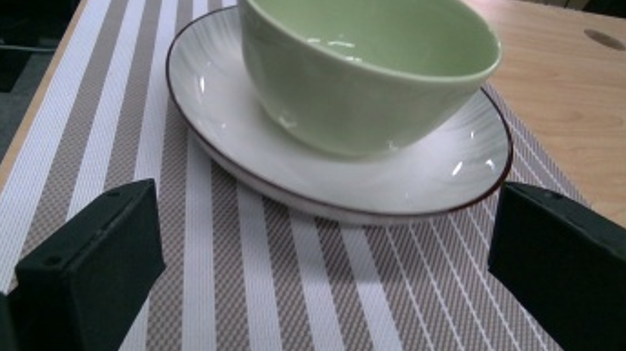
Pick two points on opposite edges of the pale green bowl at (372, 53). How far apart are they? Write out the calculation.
Actual size ≈ 10.9 cm
Opposite edges: (244, 58), (499, 58)
Apparent size = 499 − 244 = 255 px
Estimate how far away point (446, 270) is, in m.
0.174
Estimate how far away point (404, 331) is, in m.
0.149
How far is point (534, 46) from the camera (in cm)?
39.5
